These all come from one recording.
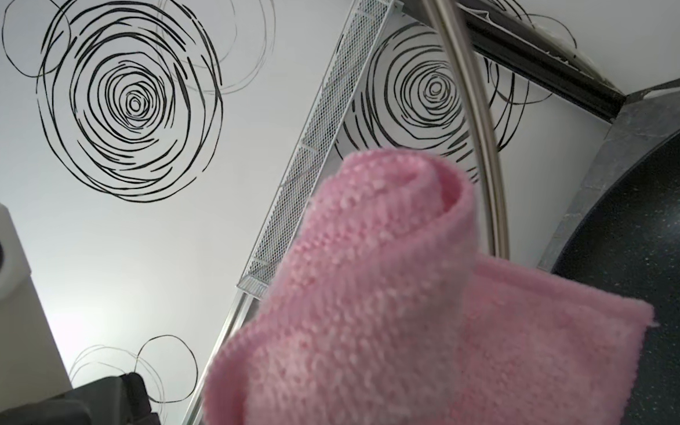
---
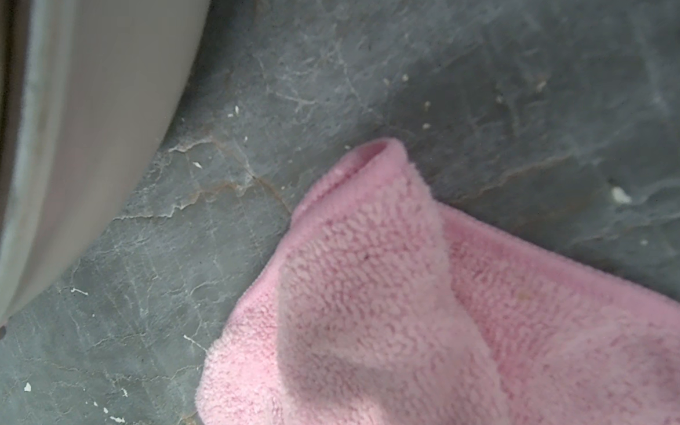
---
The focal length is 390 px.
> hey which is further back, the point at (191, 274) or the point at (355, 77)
point at (191, 274)
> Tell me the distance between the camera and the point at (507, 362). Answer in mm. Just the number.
110
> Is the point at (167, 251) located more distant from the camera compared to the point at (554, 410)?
yes
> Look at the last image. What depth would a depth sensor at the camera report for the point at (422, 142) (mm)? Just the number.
117
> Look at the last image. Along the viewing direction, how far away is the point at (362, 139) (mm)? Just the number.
124
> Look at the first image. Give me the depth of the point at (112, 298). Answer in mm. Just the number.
644
